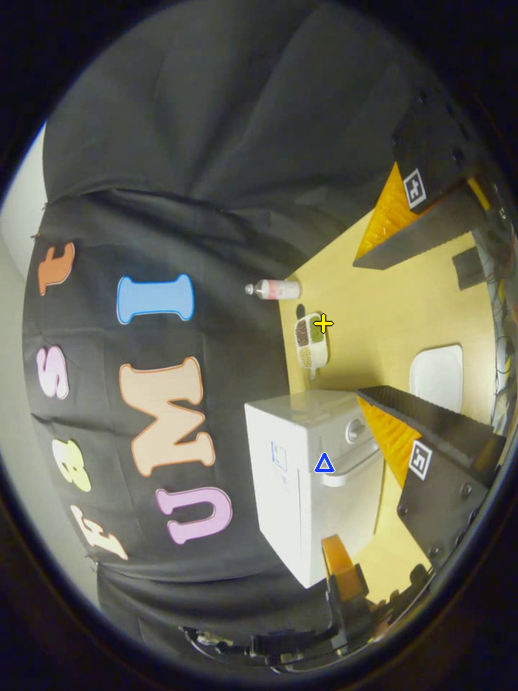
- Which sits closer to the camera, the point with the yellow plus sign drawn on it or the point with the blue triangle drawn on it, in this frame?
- The point with the blue triangle drawn on it.
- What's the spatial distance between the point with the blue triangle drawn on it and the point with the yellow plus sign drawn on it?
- 0.374 m.
